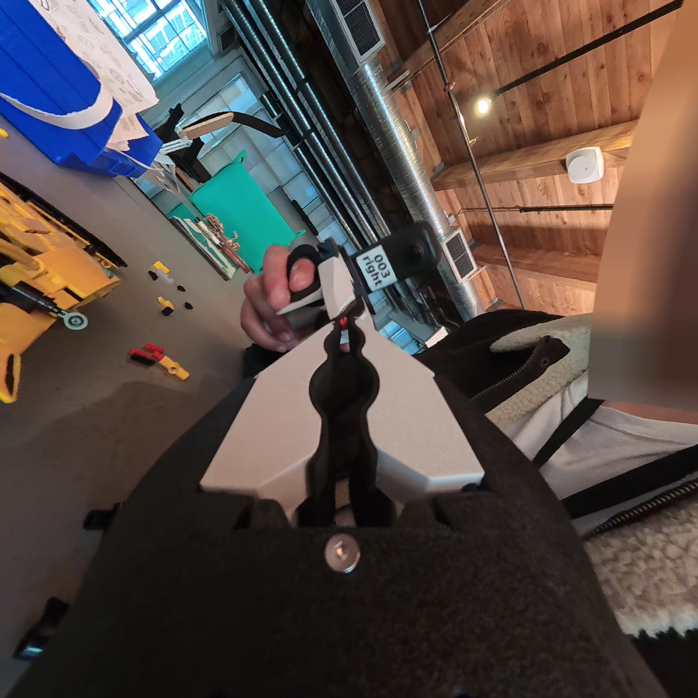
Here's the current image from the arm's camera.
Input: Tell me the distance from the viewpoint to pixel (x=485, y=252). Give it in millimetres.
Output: The depth is 4315 millimetres.
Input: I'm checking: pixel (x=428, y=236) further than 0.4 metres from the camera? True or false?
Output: false
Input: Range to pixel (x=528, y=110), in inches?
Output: 106.4 inches.
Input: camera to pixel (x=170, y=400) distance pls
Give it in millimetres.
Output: Depth: 220 millimetres.
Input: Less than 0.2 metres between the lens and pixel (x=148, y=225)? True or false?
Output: false
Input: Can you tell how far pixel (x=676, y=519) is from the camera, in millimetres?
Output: The depth is 170 millimetres.
